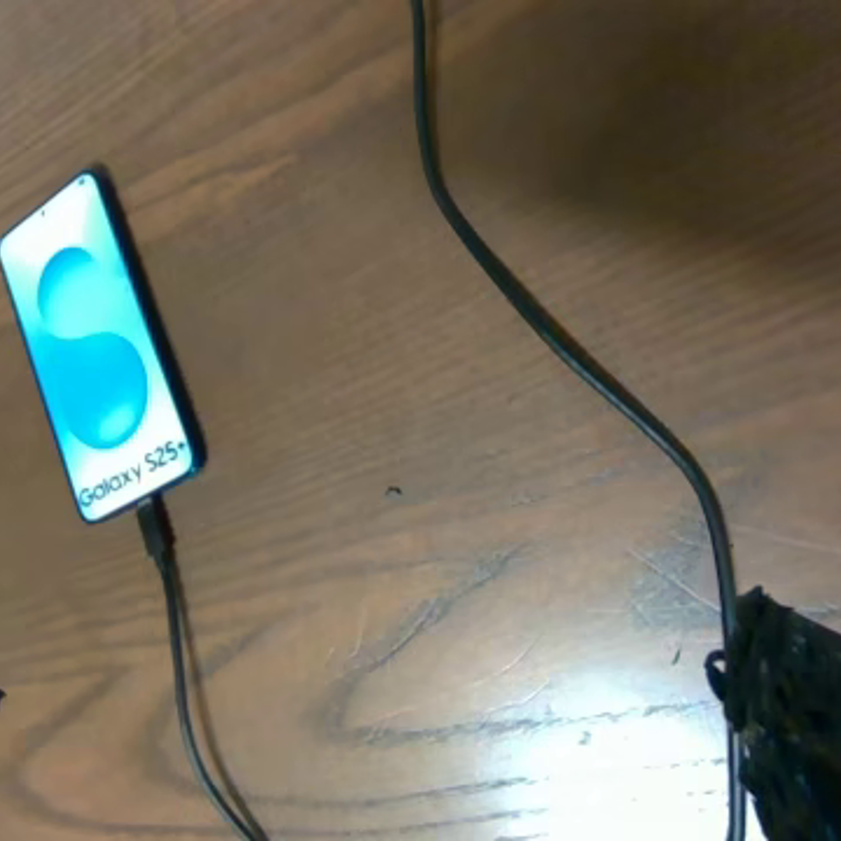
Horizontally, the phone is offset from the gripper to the left.
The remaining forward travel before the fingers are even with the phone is twenty-five centimetres.
